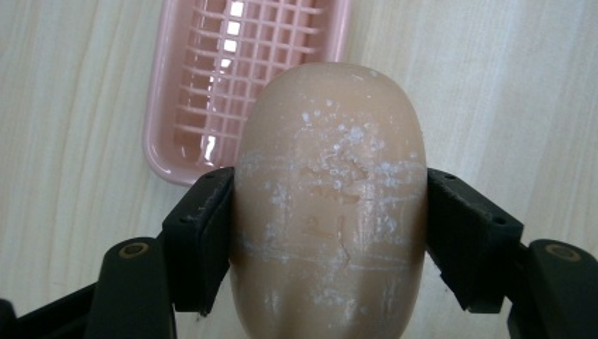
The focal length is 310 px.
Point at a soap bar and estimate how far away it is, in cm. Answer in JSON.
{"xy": [329, 243], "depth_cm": 7.2}
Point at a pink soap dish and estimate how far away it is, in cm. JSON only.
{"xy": [232, 41], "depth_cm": 15.8}
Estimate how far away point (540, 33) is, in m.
0.160
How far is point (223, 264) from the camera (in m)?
0.081
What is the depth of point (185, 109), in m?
0.156
